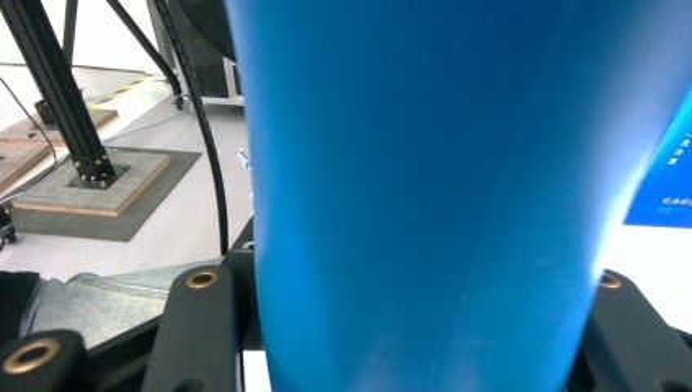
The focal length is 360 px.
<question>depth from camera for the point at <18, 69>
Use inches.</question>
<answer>94.2 inches</answer>
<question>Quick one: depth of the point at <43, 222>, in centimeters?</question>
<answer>123.3 centimeters</answer>
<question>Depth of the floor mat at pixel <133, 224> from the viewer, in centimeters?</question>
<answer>124.0 centimeters</answer>
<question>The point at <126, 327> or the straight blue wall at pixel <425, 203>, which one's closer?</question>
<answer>The straight blue wall at pixel <425, 203></answer>
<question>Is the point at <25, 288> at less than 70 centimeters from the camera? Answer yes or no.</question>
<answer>Yes</answer>
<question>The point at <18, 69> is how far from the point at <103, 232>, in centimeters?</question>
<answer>207.7 centimeters</answer>
